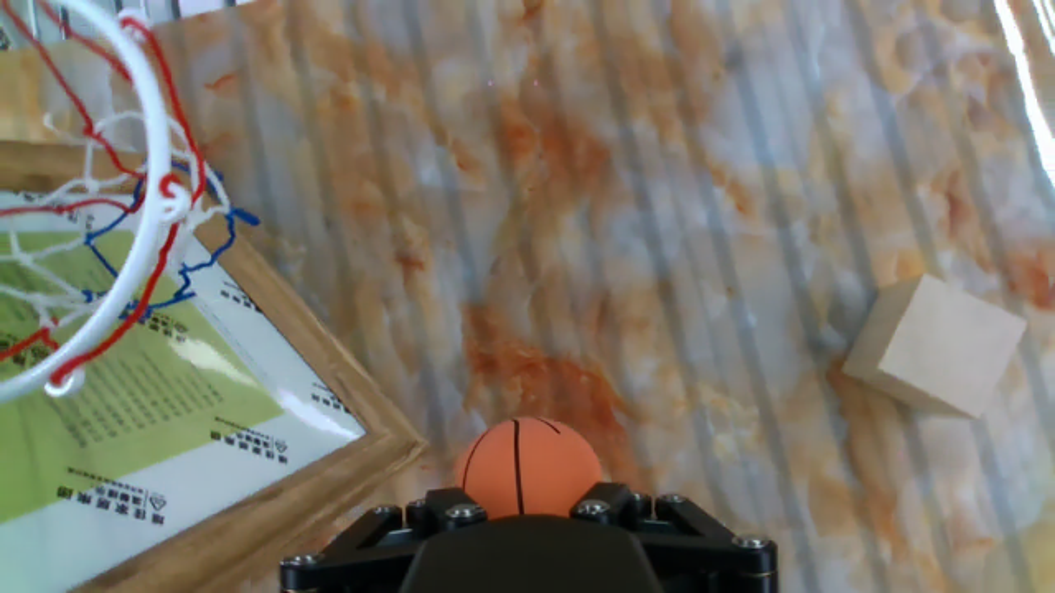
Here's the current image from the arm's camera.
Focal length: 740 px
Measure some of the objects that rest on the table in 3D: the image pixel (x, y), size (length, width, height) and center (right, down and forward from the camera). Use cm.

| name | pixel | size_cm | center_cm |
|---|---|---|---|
| beige wooden block | [930, 345] | [6.4, 6.3, 6.4] | [22.2, 3.1, 42.2] |

